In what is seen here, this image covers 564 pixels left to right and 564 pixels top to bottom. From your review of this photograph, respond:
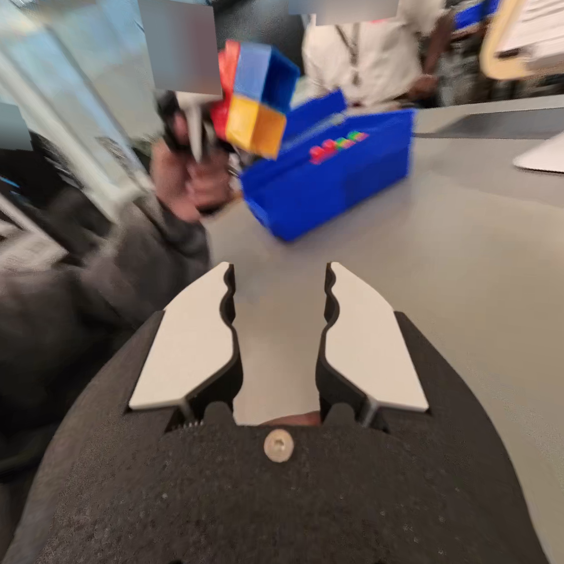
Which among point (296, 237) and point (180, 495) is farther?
point (296, 237)

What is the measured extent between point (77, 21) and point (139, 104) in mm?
1049

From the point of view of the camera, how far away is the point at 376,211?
15.43 inches

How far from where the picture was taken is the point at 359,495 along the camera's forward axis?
0.04m

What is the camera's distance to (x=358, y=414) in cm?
6.6

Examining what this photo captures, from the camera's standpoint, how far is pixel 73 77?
3.57 metres

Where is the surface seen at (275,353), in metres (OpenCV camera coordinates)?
(-0.007, 0.078, 0.261)

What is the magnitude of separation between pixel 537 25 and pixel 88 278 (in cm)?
62.8

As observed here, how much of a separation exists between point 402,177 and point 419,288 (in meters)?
0.28

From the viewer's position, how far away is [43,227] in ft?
1.87

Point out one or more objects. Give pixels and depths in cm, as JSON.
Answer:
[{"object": "table", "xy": [427, 274], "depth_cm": 25.9}, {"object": "grey sleeve", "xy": [91, 290], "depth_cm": 34.9}, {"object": "blue bin", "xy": [329, 189], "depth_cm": 39.4}]

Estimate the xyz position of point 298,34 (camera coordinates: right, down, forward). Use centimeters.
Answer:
(21.2, -327.3, 313.4)

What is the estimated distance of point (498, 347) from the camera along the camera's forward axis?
0.18m

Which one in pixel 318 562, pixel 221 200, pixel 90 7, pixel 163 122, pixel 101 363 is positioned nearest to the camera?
pixel 318 562

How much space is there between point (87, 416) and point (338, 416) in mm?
61

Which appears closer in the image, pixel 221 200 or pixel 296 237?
pixel 221 200

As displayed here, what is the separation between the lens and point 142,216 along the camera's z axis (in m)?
0.32

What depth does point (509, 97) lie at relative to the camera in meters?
2.11
